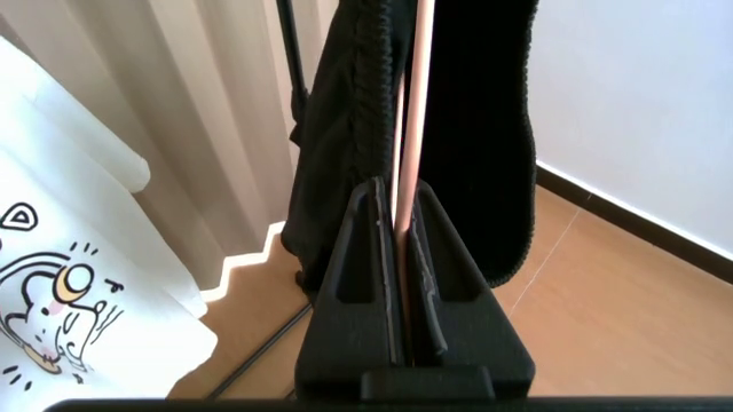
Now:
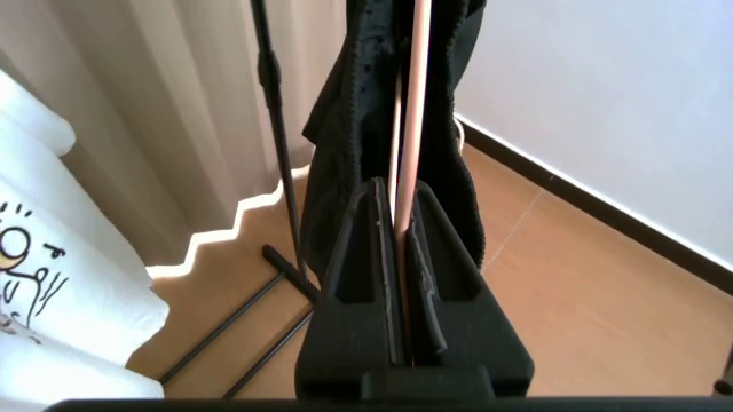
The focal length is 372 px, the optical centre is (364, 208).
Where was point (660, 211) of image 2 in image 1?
[712, 230]
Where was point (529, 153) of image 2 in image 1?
[564, 173]
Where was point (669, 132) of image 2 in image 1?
[718, 147]
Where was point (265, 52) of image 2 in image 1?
[303, 89]
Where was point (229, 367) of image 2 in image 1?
[266, 394]
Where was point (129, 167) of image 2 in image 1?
[173, 198]
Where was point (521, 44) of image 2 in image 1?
[552, 64]
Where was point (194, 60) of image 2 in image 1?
[232, 95]
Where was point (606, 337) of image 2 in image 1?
[659, 366]
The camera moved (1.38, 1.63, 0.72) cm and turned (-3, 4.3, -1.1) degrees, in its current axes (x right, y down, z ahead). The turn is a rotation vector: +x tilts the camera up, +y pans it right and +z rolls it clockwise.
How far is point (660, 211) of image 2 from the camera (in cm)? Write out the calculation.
In image 1: (712, 230)
Lens distortion: small
With the camera's turn undone = (712, 230) rotated by (3, -4.3, 1.1) degrees = (662, 216)
Disparity in y = 216 - 211 = 5 px, too small to triangulate
Depth ~ 123.7 cm
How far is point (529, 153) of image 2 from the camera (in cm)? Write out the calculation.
In image 1: (564, 173)
Lens distortion: small
With the camera's turn undone = (564, 173) rotated by (3, -4.3, 1.1) degrees = (531, 158)
Disparity in y = 158 - 153 = 5 px, too small to triangulate
Depth ~ 140.4 cm
